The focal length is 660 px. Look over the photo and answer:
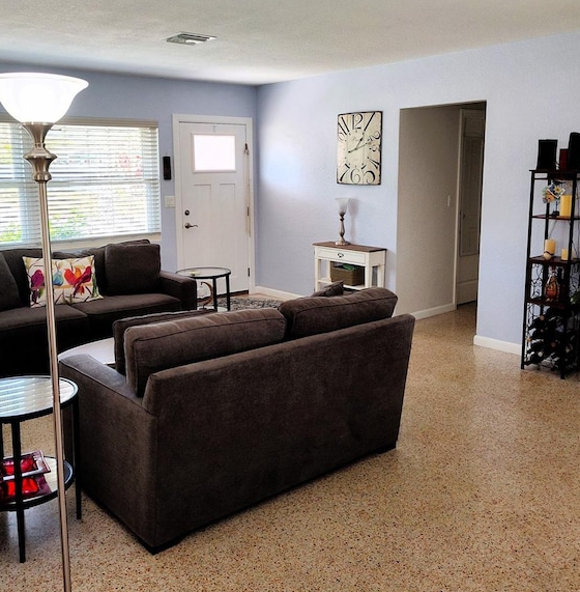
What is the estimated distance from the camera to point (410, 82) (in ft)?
18.5

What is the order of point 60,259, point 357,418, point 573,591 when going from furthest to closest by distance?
point 60,259
point 357,418
point 573,591

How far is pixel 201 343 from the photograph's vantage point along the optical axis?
2.63m

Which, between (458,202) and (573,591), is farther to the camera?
(458,202)

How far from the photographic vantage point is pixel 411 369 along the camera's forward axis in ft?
16.0

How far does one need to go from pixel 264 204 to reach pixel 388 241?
189cm

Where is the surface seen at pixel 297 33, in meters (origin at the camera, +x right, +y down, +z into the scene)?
(0.05, -1.75, 4.37)

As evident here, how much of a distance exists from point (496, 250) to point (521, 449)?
2.13 metres

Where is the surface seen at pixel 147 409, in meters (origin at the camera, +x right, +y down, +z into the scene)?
(-0.52, 0.41, 2.42)

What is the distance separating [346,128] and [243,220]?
5.79 feet

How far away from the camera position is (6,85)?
1902 mm

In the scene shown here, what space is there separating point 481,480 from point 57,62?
467cm

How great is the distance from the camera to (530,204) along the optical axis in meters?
4.63

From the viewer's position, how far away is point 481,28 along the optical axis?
430cm

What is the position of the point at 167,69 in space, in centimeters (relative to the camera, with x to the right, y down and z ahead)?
(-112, -206, 595)

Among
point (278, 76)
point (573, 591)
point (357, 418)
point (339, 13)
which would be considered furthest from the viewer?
point (278, 76)

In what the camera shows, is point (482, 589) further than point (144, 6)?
No

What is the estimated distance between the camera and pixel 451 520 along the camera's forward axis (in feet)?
9.25

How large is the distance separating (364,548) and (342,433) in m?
0.62

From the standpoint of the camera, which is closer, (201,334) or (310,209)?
(201,334)

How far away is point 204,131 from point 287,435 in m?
4.79

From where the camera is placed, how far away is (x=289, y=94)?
22.6 feet

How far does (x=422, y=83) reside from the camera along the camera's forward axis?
556cm
